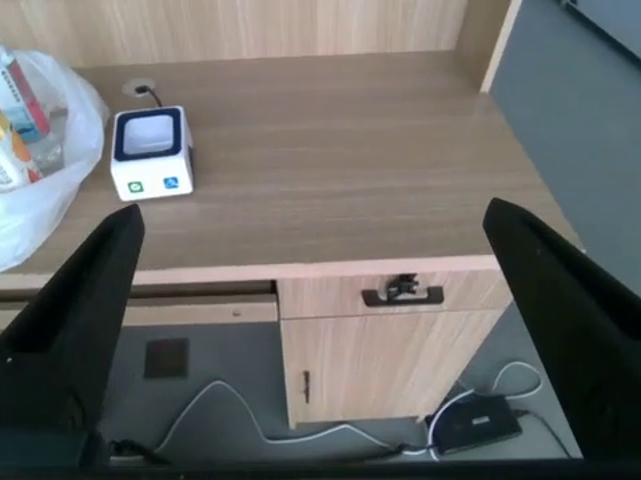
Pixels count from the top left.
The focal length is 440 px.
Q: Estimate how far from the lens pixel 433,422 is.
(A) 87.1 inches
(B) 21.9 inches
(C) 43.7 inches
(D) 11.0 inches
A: (C) 43.7 inches
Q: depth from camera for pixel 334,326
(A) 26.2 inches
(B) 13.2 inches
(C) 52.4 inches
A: (A) 26.2 inches
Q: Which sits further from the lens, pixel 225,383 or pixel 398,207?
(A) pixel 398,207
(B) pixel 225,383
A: (B) pixel 225,383
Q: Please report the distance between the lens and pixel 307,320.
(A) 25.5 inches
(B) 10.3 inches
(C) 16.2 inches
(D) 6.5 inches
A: (A) 25.5 inches
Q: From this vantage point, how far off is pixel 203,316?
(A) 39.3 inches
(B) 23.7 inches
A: (B) 23.7 inches
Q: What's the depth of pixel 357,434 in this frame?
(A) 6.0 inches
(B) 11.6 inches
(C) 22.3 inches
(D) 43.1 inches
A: (D) 43.1 inches
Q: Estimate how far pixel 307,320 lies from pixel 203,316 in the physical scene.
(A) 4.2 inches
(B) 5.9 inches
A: (B) 5.9 inches
